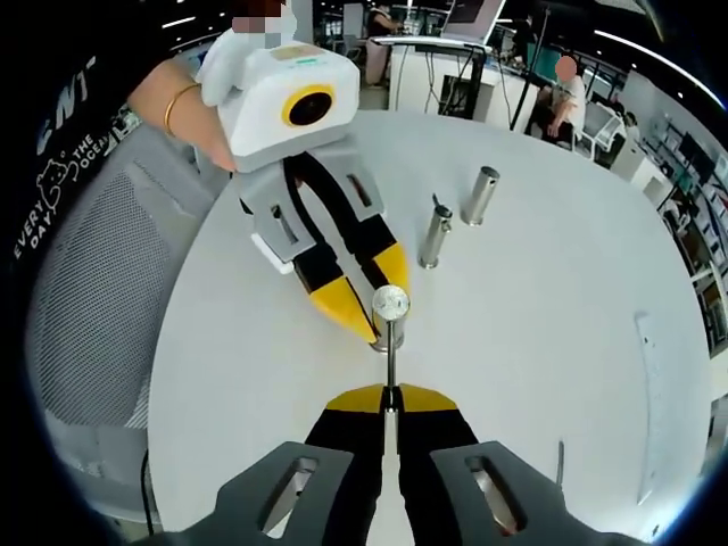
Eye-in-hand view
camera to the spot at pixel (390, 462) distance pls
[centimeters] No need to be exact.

approximately 13 centimetres

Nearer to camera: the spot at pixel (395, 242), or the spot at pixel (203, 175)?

the spot at pixel (395, 242)

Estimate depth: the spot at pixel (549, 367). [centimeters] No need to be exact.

approximately 16 centimetres

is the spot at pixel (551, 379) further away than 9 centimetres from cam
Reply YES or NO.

YES

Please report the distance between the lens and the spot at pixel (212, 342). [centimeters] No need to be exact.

approximately 16 centimetres

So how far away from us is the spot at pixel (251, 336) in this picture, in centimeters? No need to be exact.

approximately 17 centimetres

